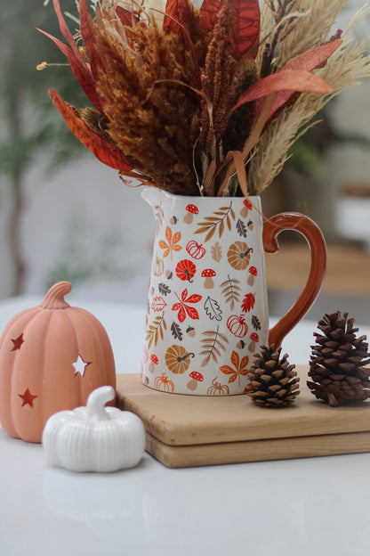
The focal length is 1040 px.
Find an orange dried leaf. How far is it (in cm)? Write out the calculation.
Pixel: (79, 70)
Edge pixels: (38, 28), (102, 110)
Size in pixels = √((102 − 38)² + (110 − 28)²) = 104 px
Physical size ≈ 9.9 cm
Distance = focal length × physical size ÷ size in pixels = 1040 × 9.9 ÷ 104 = 99.0 cm
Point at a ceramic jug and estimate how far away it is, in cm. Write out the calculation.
Pixel: (216, 290)
Edge pixels: (184, 393), (243, 197)
Size in pixels = √((243 − 184)² + (393 − 197)²) = 205 px
Physical size ≈ 19.6 cm
Distance = focal length × physical size ÷ size in pixels = 1040 × 19.6 ÷ 205 = 99.4 cm
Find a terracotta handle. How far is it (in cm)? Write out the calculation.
Pixel: (314, 269)
Edge pixels: (277, 346), (298, 214)
Size in pixels = √((298 − 277)² + (346 − 214)²) = 134 px
Physical size ≈ 13.3 cm
Distance = focal length × physical size ÷ size in pixels = 1040 × 13.3 ÷ 134 = 103.2 cm
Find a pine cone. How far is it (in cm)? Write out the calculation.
Pixel: (272, 379)
Edge pixels: (265, 346), (278, 406)
Size in pixels = √((278 − 265)² + (406 − 346)²) = 61 px
Physical size ≈ 5.6 cm
Distance = focal length × physical size ÷ size in pixels = 1040 × 5.6 ÷ 61 = 95.5 cm
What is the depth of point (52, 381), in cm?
93.5
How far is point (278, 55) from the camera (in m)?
0.953
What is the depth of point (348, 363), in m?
0.950
